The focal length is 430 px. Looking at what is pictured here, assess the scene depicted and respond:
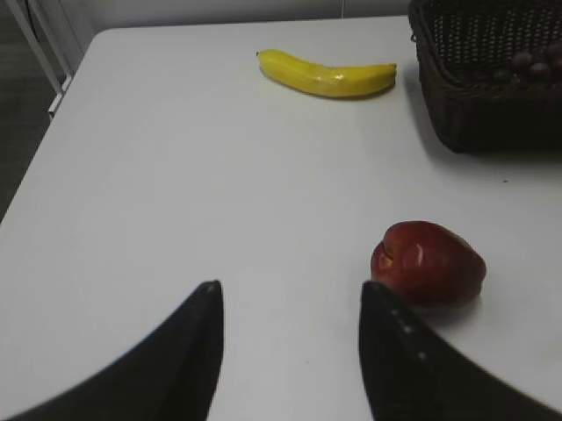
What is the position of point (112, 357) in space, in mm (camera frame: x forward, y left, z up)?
(351, 138, -129)

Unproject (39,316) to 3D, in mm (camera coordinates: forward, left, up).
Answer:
(377, 212, -102)

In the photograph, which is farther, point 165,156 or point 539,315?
point 165,156

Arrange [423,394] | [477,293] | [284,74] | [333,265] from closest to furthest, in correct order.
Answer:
1. [423,394]
2. [477,293]
3. [333,265]
4. [284,74]

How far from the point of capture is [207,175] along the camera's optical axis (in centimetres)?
47.4

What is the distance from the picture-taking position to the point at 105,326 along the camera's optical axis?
0.367 meters

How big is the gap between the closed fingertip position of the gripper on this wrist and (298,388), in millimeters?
237

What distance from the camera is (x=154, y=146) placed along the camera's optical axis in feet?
1.666

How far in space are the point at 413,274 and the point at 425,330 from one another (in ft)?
0.788

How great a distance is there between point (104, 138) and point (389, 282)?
37.6cm

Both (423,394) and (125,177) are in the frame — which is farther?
(125,177)

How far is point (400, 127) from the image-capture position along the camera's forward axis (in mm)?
509

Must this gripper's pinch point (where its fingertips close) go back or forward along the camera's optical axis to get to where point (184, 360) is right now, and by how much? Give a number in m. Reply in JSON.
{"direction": "back", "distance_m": 0.034}

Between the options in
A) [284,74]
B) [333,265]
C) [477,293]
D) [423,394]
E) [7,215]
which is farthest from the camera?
[284,74]

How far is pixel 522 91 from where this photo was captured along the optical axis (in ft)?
1.278

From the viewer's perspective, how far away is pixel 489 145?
0.458 meters

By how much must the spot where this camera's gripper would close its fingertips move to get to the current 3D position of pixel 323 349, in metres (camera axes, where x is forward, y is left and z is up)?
(0.227, -0.030, -0.089)

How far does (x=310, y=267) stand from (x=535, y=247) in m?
0.206

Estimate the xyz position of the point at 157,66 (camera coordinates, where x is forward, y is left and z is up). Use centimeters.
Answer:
(61.3, 17.8, 18.7)

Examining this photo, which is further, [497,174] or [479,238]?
[497,174]

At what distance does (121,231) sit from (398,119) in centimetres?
33.6

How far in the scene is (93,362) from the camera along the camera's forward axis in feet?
1.144

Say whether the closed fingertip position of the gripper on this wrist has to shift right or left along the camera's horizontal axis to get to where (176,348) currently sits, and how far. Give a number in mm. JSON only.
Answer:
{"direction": "left", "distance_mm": 22}

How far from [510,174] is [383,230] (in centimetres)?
15.6

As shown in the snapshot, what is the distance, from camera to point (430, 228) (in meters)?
0.342

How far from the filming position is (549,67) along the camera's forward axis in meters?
0.507

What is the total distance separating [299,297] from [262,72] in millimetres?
341
